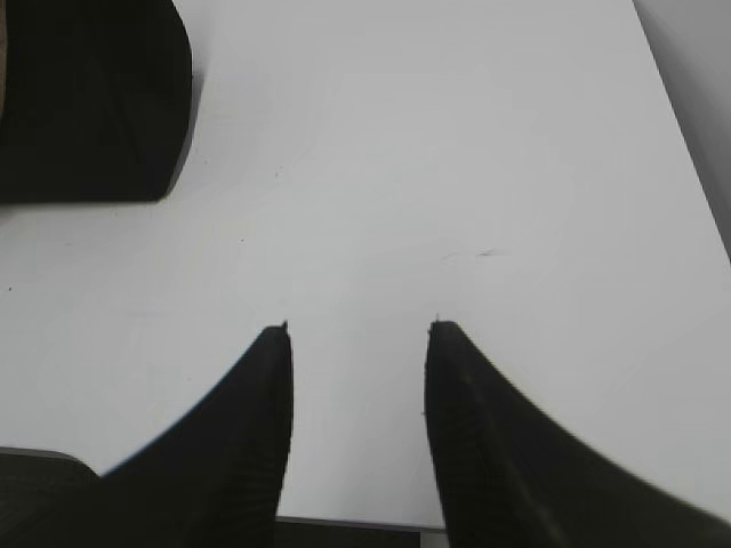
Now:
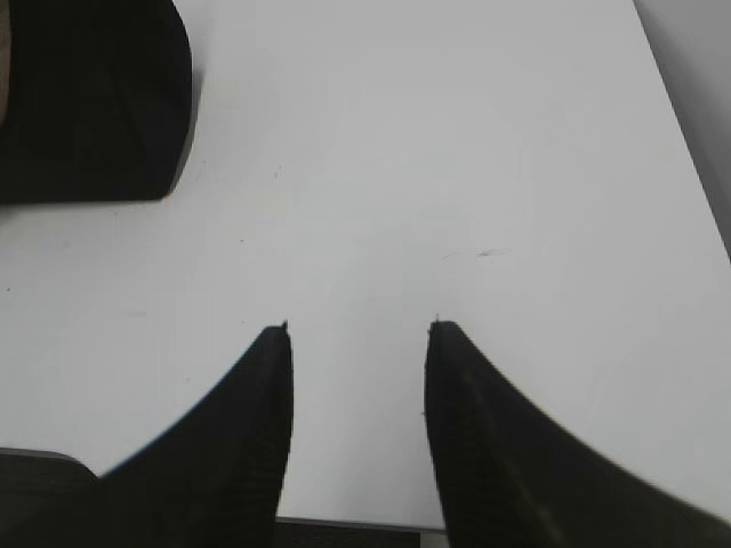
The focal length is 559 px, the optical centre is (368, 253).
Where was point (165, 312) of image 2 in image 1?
[164, 312]
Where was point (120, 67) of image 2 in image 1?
[120, 67]
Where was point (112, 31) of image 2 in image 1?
[112, 31]
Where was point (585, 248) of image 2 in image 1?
[584, 248]
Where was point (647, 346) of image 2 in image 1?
[646, 346]
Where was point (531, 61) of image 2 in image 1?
[531, 60]
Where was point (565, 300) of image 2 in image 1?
[565, 300]
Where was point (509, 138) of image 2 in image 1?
[509, 138]
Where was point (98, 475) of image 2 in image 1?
[99, 475]
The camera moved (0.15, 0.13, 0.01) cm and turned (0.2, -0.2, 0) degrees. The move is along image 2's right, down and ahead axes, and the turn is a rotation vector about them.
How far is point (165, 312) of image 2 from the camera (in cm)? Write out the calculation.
Same point in image 1: (164, 312)
Lens distortion: small
Without the rotation = (164, 312) rotated by (-0.2, 0.2, 0) degrees = (166, 314)
Parallax in y = 314 − 312 = 2 px, too small to triangulate
Depth by eye ≈ 39.0 cm
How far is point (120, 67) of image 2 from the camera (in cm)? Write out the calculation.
Same point in image 1: (120, 67)
Lens distortion: small
Without the rotation = (120, 67) rotated by (-0.2, 0.2, 0) degrees = (123, 69)
Parallax in x = 123 − 120 = 3 px, too small to triangulate
Depth by eye ≈ 35.6 cm
